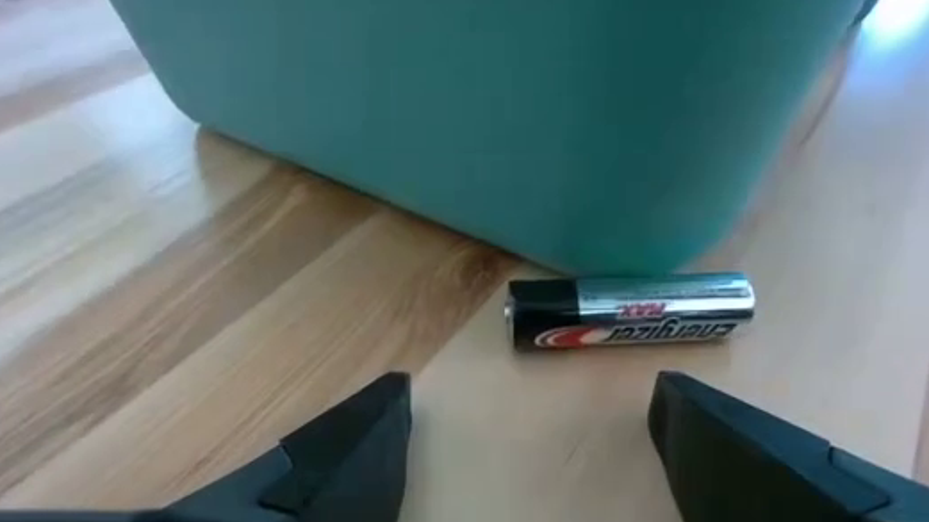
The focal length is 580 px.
<question>How much left-right adjustment before the fingers are lined up with the battery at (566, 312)? In mm, please. Roughly is fine. Leave out the unit. Count right as positive.</question>
<answer>7</answer>
<question>fingertips to the battery, forward component along the approach axis only? In mm, please. Roughly is fine. Leave out the unit.</question>
<answer>17</answer>
